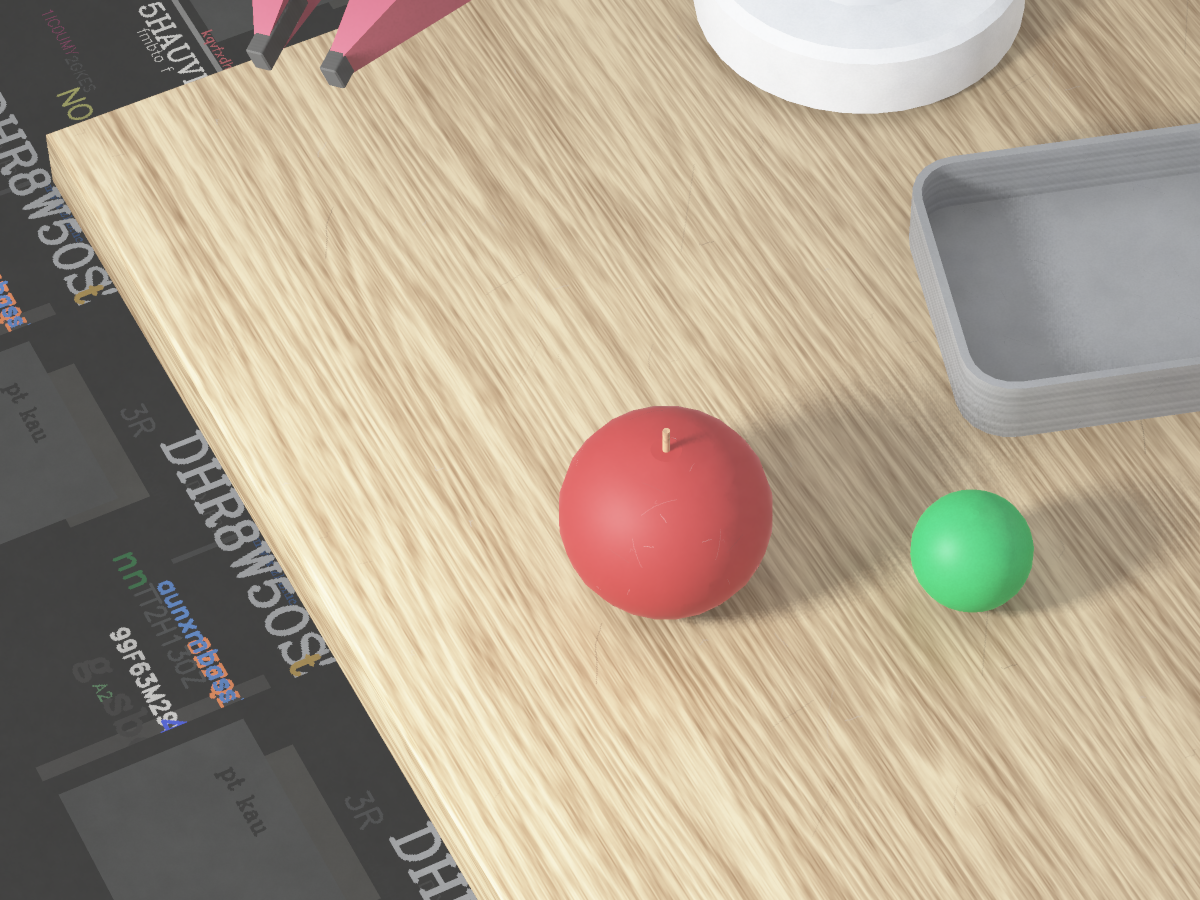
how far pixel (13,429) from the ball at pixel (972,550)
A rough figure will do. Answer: Approximately 4 ft
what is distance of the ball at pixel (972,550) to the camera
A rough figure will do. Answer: Approximately 5 ft
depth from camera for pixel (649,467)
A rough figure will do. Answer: Approximately 5 ft
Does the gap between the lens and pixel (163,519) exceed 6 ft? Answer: Yes
